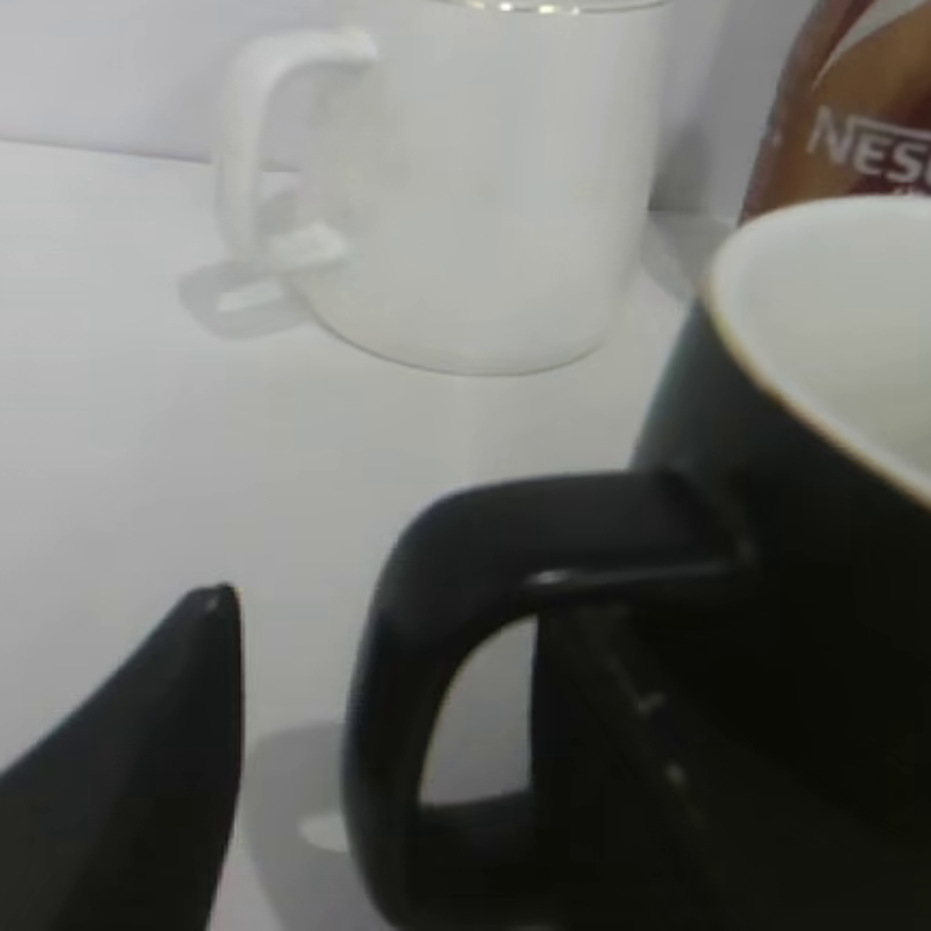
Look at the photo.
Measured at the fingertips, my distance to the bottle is nineteen centimetres.
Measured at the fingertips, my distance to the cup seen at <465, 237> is fourteen centimetres.
